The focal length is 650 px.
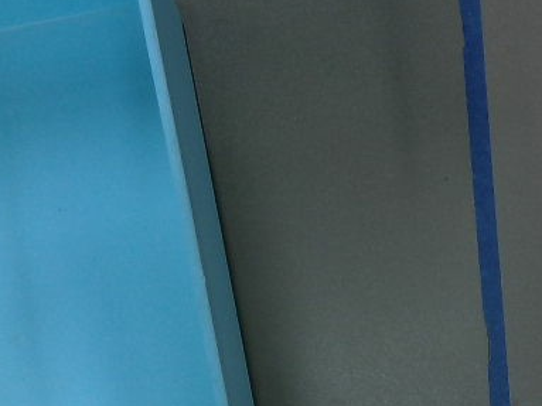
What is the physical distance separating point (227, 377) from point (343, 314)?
90mm

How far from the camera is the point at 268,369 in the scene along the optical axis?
0.334 meters

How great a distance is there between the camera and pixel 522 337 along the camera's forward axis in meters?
0.322

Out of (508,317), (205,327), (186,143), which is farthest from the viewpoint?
(508,317)

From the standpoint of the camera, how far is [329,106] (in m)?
0.323

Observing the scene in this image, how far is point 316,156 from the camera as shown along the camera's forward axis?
0.325 m

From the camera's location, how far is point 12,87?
0.333m

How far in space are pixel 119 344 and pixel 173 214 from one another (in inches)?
2.87

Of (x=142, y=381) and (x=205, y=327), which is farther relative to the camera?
(x=142, y=381)

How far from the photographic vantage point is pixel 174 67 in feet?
0.890

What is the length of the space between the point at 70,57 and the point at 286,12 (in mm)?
108

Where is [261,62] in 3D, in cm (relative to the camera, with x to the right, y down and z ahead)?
(-0.5, -6.8, 32.5)

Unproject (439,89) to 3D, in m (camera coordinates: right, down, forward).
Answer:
(0.082, -0.055, 0.319)

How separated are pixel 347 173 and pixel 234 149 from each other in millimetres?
58

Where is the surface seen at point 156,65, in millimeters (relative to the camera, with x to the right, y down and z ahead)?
(-40, -48, 233)

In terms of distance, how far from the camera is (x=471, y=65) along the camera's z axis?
1.040 ft

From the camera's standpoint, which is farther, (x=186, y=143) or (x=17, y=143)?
(x=17, y=143)

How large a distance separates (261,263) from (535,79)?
6.39 inches

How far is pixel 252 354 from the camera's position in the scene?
33.4cm

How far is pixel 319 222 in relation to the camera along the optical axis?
327 mm

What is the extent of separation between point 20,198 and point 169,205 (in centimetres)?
7.5

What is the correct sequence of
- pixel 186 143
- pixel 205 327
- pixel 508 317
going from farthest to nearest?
1. pixel 508 317
2. pixel 186 143
3. pixel 205 327

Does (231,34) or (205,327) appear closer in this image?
(205,327)
